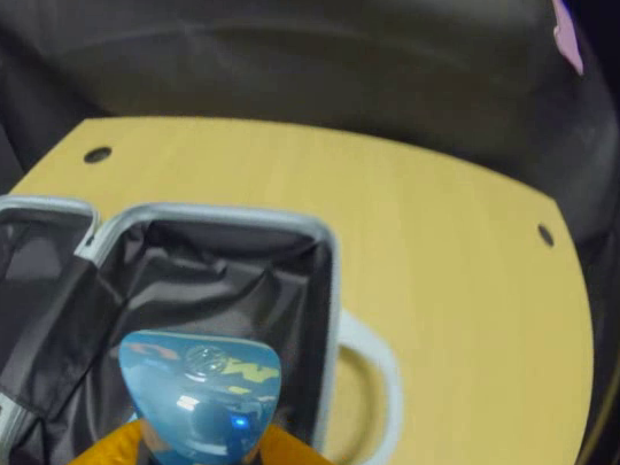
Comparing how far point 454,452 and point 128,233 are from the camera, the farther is point 128,233.
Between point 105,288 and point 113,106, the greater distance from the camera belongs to point 113,106.
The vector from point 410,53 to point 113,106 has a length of 57.3 centimeters.
